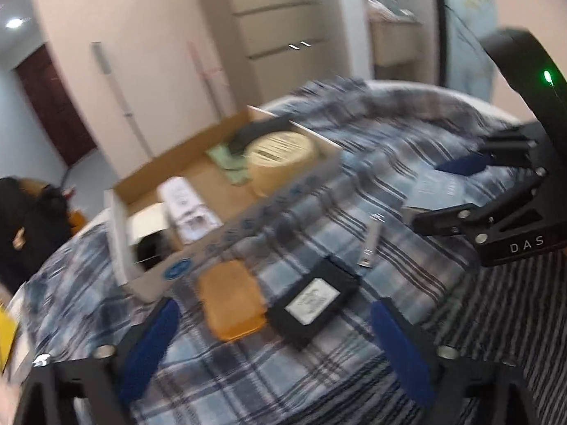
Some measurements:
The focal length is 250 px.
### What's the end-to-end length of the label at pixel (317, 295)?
3.2 cm

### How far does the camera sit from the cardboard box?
32.9 cm

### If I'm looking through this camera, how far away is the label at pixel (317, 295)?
16.6 cm

